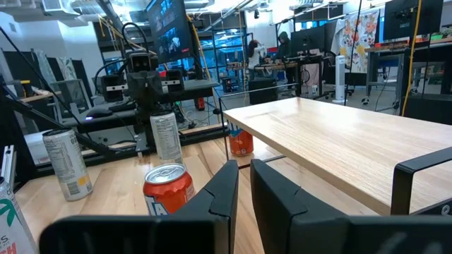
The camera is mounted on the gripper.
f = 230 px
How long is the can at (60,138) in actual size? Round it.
~16 centimeters
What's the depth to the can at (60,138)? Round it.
~46 centimeters
